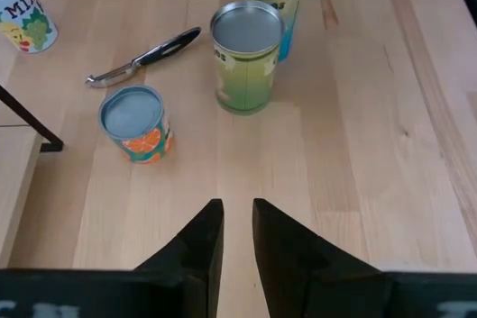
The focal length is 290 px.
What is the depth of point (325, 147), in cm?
31.6
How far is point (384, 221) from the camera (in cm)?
28.0
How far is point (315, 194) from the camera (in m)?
0.29
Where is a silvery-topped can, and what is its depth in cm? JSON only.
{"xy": [14, 10], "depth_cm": 34.8}
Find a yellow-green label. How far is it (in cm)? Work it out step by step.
Position in the image: (245, 70)
Edge pixels: (217, 78), (272, 80)
Span in the image = sqrt((272 - 217)^2 + (80 - 78)^2) = 55 px
Real span: about 5.6 cm
Distance from the camera = focal length * real span / span in the image = 290 * 5.6 / 55 = 29.5 cm
